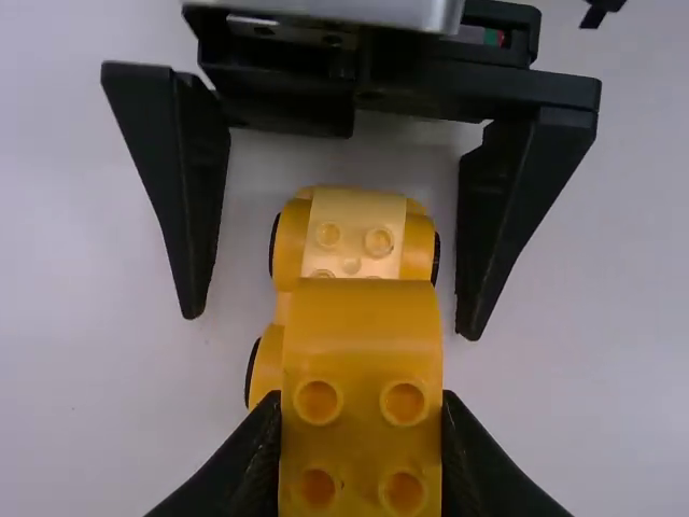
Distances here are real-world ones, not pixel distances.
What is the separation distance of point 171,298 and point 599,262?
181 mm

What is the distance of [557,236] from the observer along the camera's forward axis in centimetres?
18.0

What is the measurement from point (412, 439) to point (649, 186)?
17.3 cm

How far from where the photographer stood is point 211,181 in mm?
149

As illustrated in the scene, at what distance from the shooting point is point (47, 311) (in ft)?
0.56

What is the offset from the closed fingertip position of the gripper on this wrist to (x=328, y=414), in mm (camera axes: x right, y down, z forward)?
(-5, -5, -14)

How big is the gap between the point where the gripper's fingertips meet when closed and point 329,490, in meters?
0.02

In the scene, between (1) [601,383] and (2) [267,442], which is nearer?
(2) [267,442]

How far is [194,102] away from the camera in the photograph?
12.7 centimetres

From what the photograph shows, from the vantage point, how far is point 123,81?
0.11 metres

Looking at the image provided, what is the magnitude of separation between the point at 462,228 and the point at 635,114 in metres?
0.10

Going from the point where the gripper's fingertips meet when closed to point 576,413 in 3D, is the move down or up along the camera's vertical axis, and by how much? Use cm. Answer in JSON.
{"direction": "down", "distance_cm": 2.6}

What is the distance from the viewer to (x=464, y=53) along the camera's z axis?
116 mm

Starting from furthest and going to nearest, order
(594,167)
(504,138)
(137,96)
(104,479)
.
(594,167), (104,479), (504,138), (137,96)

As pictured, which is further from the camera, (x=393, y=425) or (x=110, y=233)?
(x=110, y=233)

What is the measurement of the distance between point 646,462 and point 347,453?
148 millimetres

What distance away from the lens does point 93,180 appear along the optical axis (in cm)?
18.2

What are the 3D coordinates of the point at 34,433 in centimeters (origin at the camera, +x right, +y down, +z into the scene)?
(-12.4, 6.7, 16.2)

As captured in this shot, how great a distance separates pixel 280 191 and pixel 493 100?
9.6 centimetres

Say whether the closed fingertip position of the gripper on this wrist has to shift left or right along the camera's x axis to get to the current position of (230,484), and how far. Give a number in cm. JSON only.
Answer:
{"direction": "left", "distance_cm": 1.7}

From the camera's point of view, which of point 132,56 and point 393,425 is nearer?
point 393,425

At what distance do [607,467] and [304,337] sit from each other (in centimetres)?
14.9

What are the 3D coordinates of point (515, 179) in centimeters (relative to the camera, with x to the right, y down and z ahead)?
(4.9, -2.6, 12.8)

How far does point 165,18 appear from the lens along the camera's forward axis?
197 millimetres

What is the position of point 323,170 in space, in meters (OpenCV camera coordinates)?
(-0.013, -0.040, 0.184)

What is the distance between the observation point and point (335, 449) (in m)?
0.08

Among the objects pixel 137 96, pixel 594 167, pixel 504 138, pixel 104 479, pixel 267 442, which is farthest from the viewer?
pixel 594 167
